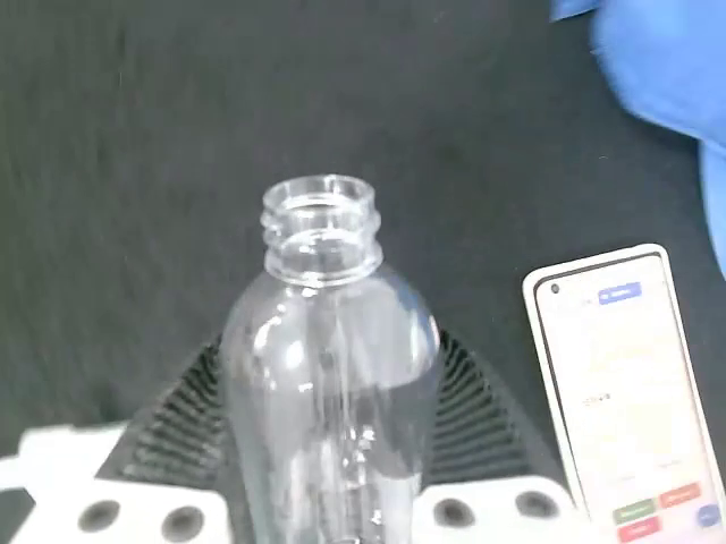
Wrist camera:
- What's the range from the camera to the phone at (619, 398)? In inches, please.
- approximately 10.1 in
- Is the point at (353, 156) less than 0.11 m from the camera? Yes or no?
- no
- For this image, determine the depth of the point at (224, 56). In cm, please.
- approximately 23.2 cm
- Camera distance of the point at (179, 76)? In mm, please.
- approximately 229 mm
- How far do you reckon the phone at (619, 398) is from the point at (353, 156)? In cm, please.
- approximately 17.8 cm
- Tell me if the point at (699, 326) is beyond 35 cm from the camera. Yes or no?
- no
